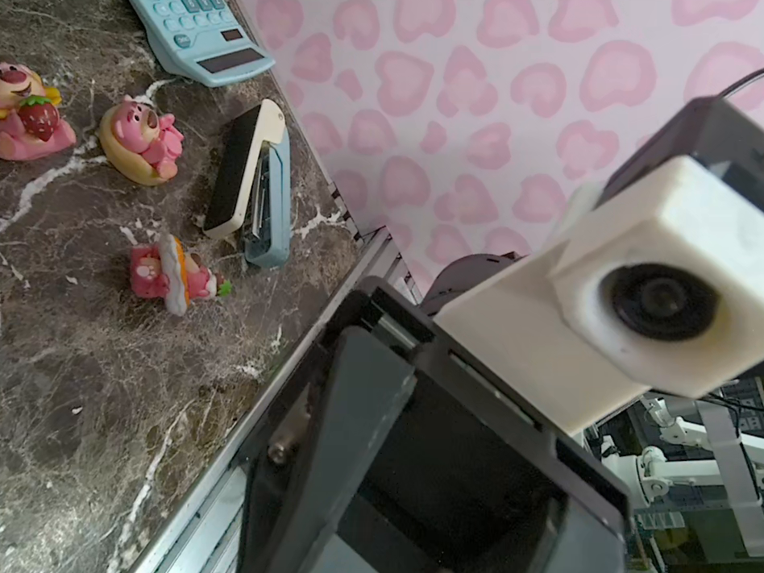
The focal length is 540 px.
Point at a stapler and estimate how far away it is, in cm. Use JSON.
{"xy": [253, 194], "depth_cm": 50.3}
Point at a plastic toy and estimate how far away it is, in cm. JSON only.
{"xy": [6, 93], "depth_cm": 32.6}
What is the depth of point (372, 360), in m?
0.145
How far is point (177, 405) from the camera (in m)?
0.404
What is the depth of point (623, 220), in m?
0.107
